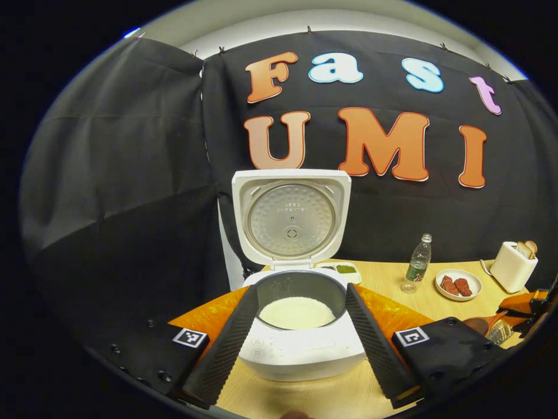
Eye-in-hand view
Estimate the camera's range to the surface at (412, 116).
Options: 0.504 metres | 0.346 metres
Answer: 0.504 metres
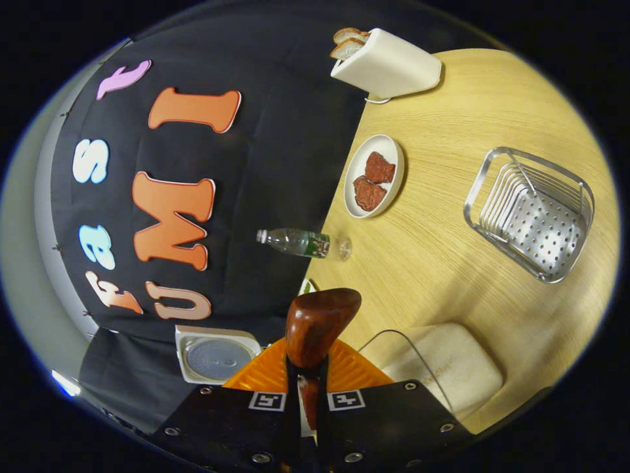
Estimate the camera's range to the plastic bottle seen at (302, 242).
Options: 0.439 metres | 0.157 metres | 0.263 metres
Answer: 0.439 metres
